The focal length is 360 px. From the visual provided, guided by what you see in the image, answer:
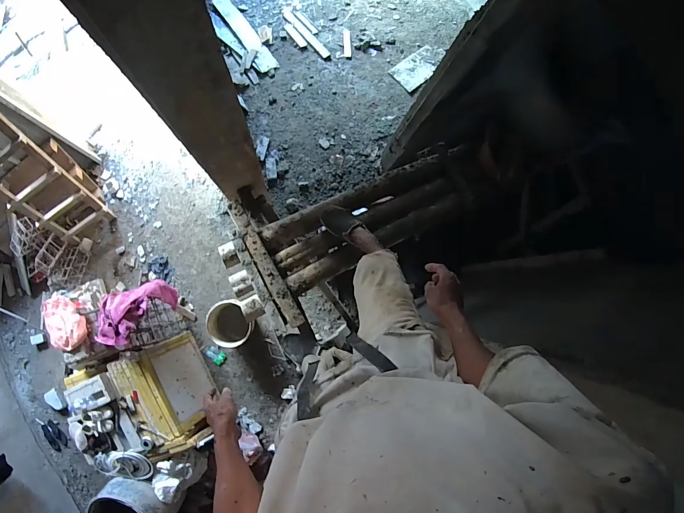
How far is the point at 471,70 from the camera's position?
1.266 m

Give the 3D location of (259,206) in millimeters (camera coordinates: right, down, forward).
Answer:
(-334, -205, 1445)

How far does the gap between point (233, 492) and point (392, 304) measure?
466 millimetres

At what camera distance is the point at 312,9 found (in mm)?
3337

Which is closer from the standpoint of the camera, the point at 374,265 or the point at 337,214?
the point at 374,265

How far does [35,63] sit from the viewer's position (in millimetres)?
3161

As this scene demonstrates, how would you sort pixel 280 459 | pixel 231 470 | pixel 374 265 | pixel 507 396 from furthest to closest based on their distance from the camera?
pixel 374 265 → pixel 231 470 → pixel 280 459 → pixel 507 396

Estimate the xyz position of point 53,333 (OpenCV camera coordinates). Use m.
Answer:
(-1.918, 0.473, 1.815)

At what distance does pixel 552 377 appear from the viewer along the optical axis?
0.286 m

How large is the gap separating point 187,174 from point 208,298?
1.077m

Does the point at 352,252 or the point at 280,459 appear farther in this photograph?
the point at 352,252

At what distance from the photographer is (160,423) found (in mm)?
2020

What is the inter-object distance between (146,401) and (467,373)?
2.256 meters

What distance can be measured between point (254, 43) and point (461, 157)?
269.7 centimetres

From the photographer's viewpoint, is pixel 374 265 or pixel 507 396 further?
pixel 374 265

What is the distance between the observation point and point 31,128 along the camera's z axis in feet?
5.438

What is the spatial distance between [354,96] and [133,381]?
9.667 feet

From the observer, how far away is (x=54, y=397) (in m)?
2.375

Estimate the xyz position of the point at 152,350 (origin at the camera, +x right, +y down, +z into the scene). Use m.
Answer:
(-1.279, 0.622, 2.160)

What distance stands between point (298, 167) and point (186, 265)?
3.978 feet

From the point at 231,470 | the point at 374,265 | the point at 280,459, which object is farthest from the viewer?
the point at 374,265

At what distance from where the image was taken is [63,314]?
6.047 feet

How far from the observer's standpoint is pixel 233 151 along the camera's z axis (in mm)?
1013
